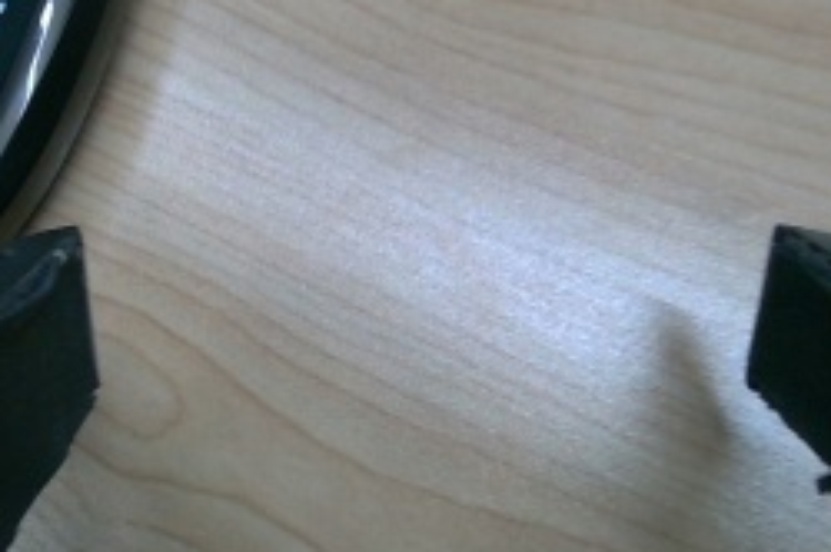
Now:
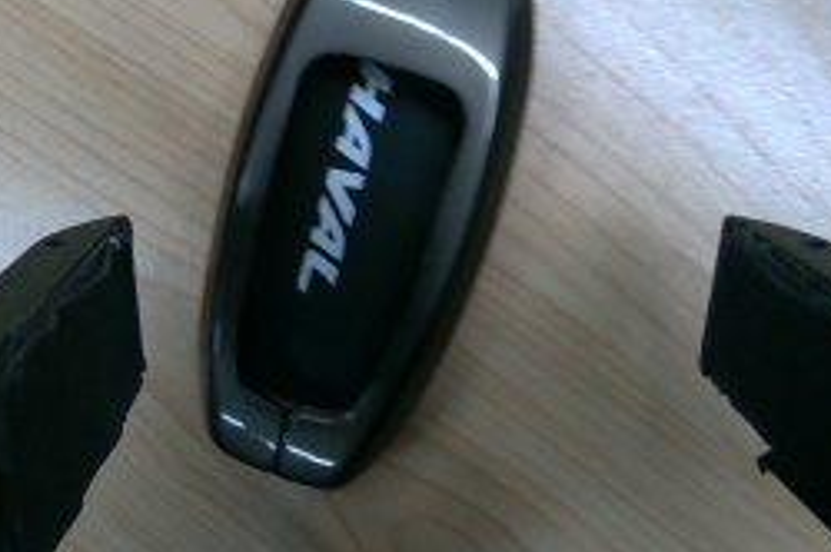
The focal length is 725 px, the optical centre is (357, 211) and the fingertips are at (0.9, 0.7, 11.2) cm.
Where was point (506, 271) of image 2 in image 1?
[147, 84]
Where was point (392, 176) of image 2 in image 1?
out of view
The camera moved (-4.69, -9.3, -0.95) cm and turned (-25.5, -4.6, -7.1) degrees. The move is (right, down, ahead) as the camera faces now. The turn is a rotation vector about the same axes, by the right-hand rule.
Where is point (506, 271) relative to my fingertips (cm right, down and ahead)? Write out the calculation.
In image 1: (147, 84)
Lens distortion: small
Without the rotation = (147, 84) rotated by (25.5, 4.6, 7.1) degrees = (215, -326)
Parallax in y = -326 - 271 = -597 px
Pixels from centre = -326 - 211 = -537 px
Depth = (focal length × move down - pixels from centre × move ahead) / parallax = (725 × (-9.3) - (-537) × (-0.95)) / (-597) = (-6742.5 - 510.15) / (-597) = -7252.65 / (-597) = 12.1 cm
Right of the camera = (x - centre x) × depth / focal length = (506 - 357) × 12.1 / 725 = 2.5 cm
Down from the camera = (y - centre y) × depth / focal length = (271 - 211) × 12.1 / 725 = 1.0 cm
Offset = (right, down, depth) - fingertips = (2.5, 1.0, 12.1) - (0.9, 0.7, 11.2) = (1.6, 0.3, 0.9) cm
Would closing now pinch that exact spot? maybe
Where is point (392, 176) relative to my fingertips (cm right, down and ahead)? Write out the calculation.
In image 1: out of view, so can't triangulate
Depth ≈ 11.3 cm
Right of the camera = (x - centre x) × depth / focal length = (392 - 357) × 11.3 / 725 = 0.5 cm
Down from the camera = (y - centre y) × depth / focal length = (176 - 211) × 11.3 / 725 = -0.5 cm
Offset = (right, down, depth) - fingertips = (0.5, -0.5, 11.3) - (0.9, 0.7, 11.2) = (-0.4, -1.2, 0.1) cm
Would closing now pinch that exact spot? maybe
